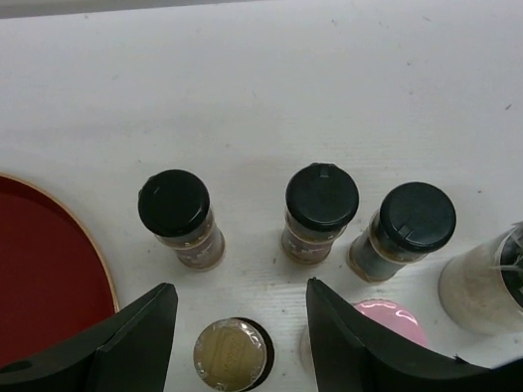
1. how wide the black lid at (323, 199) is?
The width of the black lid at (323, 199) is 1.6 inches.
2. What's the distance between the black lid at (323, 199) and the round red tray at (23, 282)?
The vector from the black lid at (323, 199) to the round red tray at (23, 282) has a length of 9.9 inches.
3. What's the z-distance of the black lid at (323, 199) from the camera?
From the viewpoint of this photo, the black lid at (323, 199) is 8.6 inches away.
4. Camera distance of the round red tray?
From the lens, the round red tray is about 12.4 inches away.
